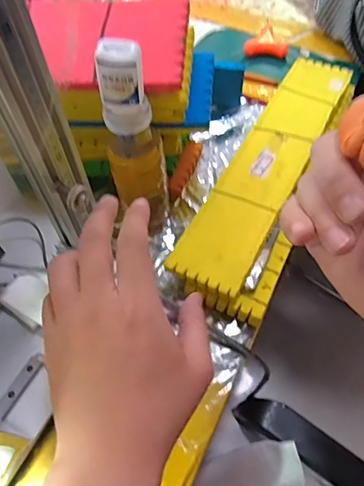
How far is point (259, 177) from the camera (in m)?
0.47
